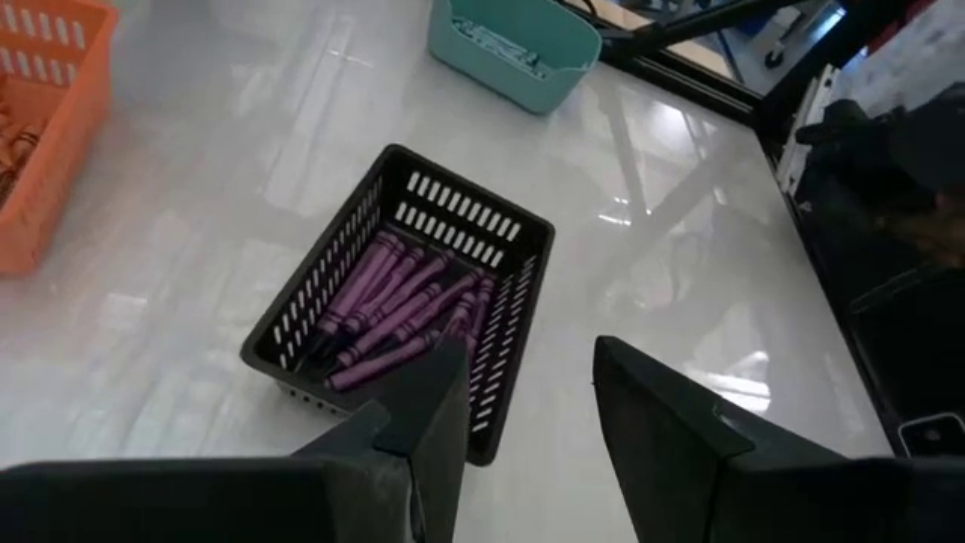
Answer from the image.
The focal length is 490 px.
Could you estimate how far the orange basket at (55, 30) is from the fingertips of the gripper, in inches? Around 12.8 in to the orange basket at (55, 30).
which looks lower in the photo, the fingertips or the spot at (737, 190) The fingertips are lower in the photo.
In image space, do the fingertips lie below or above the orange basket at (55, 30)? In the picture, the fingertips are below the orange basket at (55, 30).
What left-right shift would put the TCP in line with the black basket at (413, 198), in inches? I'd say 2.3 in to the left.
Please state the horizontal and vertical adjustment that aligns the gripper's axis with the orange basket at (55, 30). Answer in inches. It's 9.7 in to the left and 3.6 in up in the gripper's frame.
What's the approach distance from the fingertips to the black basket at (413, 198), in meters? The black basket at (413, 198): 0.210 m.
